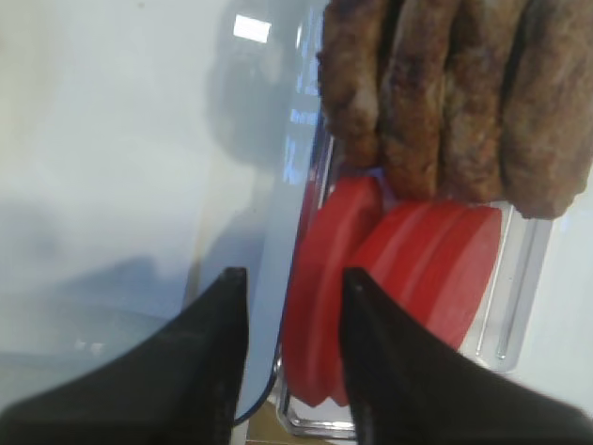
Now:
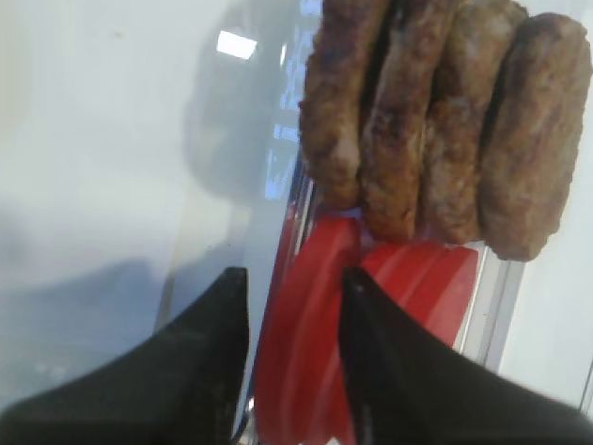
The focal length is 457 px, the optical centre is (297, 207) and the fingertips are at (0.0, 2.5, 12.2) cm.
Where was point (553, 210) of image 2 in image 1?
[579, 168]
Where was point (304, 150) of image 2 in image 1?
[324, 103]
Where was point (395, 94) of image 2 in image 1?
[412, 42]
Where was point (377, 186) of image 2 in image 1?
[396, 139]
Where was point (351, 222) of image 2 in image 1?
[373, 181]
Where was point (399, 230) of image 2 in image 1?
[420, 184]
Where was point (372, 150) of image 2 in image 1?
[391, 101]
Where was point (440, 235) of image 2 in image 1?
[462, 194]
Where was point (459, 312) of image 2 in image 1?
[483, 274]
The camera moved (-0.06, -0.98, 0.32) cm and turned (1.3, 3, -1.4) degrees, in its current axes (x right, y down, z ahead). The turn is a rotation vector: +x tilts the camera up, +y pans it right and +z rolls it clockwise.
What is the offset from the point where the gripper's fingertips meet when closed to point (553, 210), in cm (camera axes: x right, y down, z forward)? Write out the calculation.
Same point in image 1: (579, 168)
Lens distortion: small
Corrected for the turn = (579, 168) rotated by (-1.3, -3, 1.4) degrees = (547, 186)
Parallax in y = 186 − 210 = -24 px
Pixels from centre = 186 − 207 = -21 px
Depth = (focal length × move down − pixels from centre × move ahead) / parallax = (457 × (-0.98) − (-21) × 0.32) / (-24) = (-447.86 − (-6.72)) / (-24) = -441.14 / (-24) = 18.4 cm
Right of the camera = (x − centre x) × depth / focal length = (553 − 297) × 18.4 / 457 = 10.3 cm
Down from the camera = (y − centre y) × depth / focal length = (210 − 207) × 18.4 / 457 = 0.1 cm
From the fingertips = (right, down, depth) − fingertips = (10.3, 0.1, 18.4) − (0.0, 2.5, 12.2) = (10.3, -2.4, 6.2) cm
Between the fingers? no
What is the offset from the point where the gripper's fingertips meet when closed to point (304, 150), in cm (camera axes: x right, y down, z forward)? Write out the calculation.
Same point in image 1: (324, 103)
Lens distortion: small
Corrected for the turn = (324, 103) rotated by (-1.3, -3, 1.4) degrees = (302, 114)
Parallax in y = 114 − 150 = -36 px
Pixels from centre = 114 − 207 = -93 px
Depth = (focal length × move down − pixels from centre × move ahead) / parallax = (457 × (-0.98) − (-93) × 0.32) / (-36) = (-447.86 − (-29.76)) / (-36) = -418.1 / (-36) = 11.6 cm
Right of the camera = (x − centre x) × depth / focal length = (304 − 297) × 11.6 / 457 = 0.2 cm
Down from the camera = (y − centre y) × depth / focal length = (150 − 207) × 11.6 / 457 = -1.4 cm
From the fingertips = (right, down, depth) − fingertips = (0.2, -1.4, 11.6) − (0.0, 2.5, 12.2) = (0.2, -3.9, -0.6) cm
Between the fingers? no
